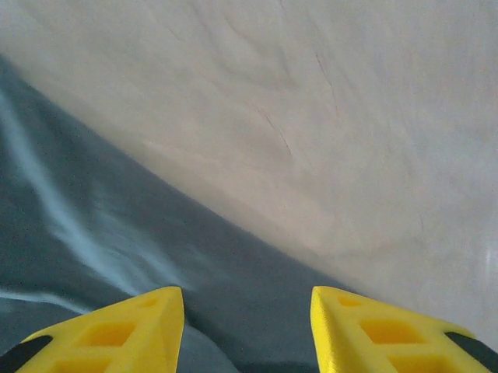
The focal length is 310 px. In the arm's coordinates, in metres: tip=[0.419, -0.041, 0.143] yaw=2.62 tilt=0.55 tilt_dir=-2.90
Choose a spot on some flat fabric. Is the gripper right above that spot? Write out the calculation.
Flat fabric: pixel (93, 225)
Where the gripper would land: (171, 226)
Error right in the image ≈ -0.048 m
Error up in the image ≈ 0.005 m
Image right, in the arm's axes = (cos(yaw), sin(yaw)) = (cos(2.62), sin(2.62)) = (-0.867, 0.498)
Image up, in the arm's axes = (-sin(yaw), cos(yaw)) = (-0.498, -0.867)
Move = error right · image right + error up · image up = -0.048 · (-0.867, 0.498) + 0.005 · (-0.498, -0.867) = (0.039, -0.028) m
New position = tip + move = (0.419, -0.041) + (0.039, -0.028) = (0.458, -0.069) m
Distance to move = √(0.039² + (-0.028)²) = 0.048 m
Lined up (within 0.02 m)? 0.048 ≥ 0.02, so no
